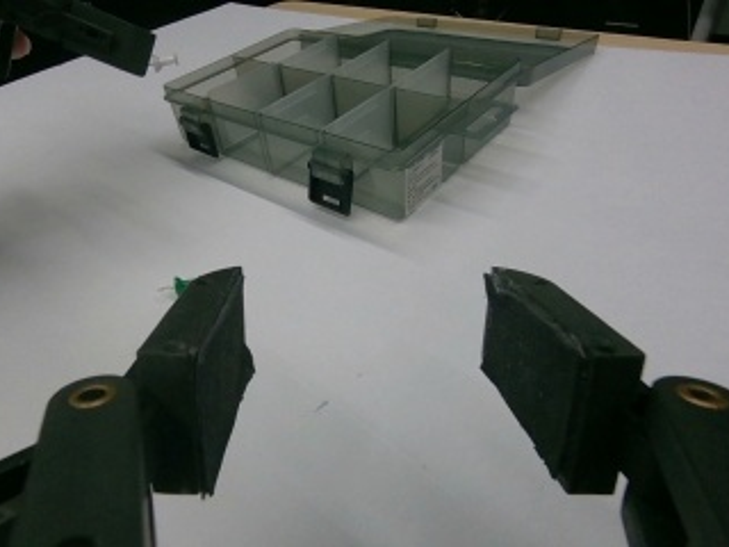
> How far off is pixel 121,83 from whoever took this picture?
Close to 45.0 cm.
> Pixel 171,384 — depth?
It's roughly 6.7 cm from the lens.
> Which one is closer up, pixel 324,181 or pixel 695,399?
Pixel 695,399.
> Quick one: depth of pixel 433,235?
It's about 24.9 cm away.
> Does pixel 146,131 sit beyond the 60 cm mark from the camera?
no
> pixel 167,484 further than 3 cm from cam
yes
